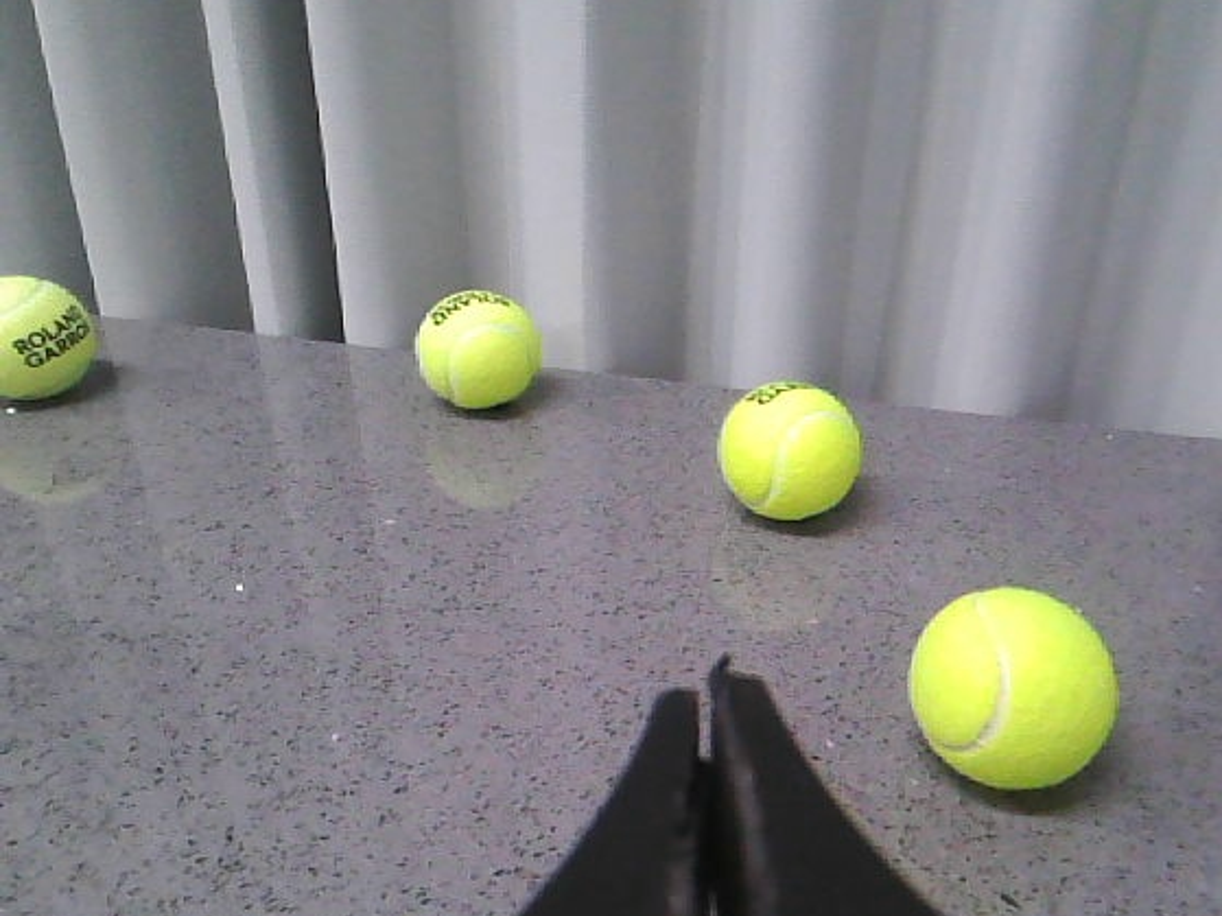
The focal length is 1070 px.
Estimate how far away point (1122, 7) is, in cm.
55.8
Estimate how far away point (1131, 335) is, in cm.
65.1
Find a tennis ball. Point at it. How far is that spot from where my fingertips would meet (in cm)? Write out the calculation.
Where the fingertips would meet: at (720, 764), depth ≈ 11.7 cm
Tennis ball: at (1011, 687), depth ≈ 34.4 cm
Ahead = object depth − fingertip depth = 34.4 − 11.7 = 22.7 cm
Right of the fingertips ≈ 9.8 cm
Down from the fingertips ≈ 3.8 cm
Total distance = √(ahead² + right² + down²) = √(22.7² + 9.8² + 3.8²) = 25.0 cm
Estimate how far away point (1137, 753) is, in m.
0.392
